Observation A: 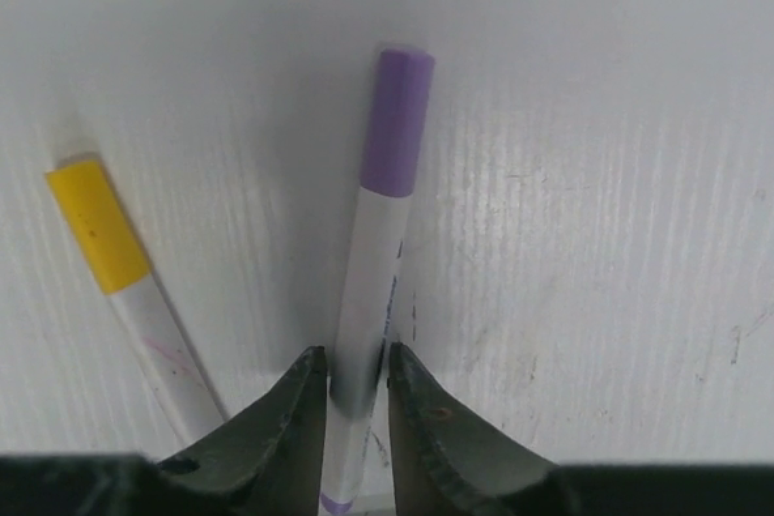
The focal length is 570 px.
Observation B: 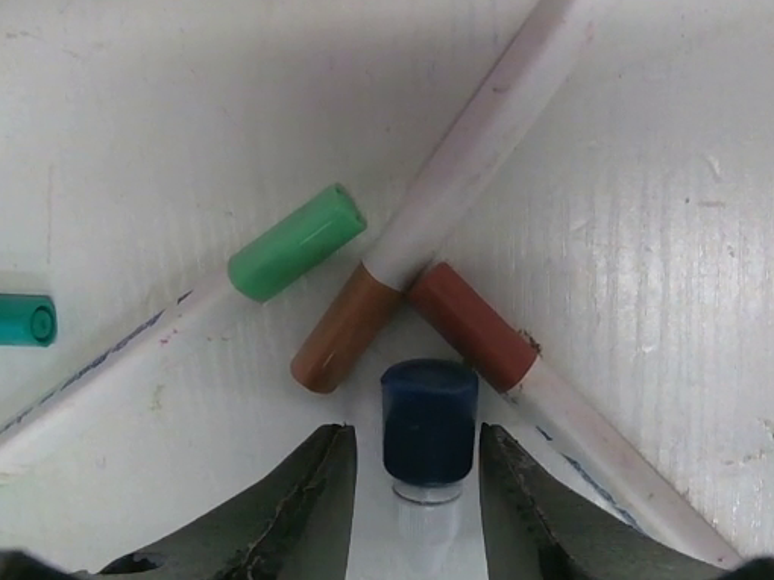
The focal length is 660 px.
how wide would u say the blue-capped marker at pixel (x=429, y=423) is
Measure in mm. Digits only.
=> 20
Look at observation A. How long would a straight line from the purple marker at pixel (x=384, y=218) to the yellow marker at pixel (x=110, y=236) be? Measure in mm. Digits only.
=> 65
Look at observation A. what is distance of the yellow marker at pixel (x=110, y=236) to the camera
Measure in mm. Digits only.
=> 134
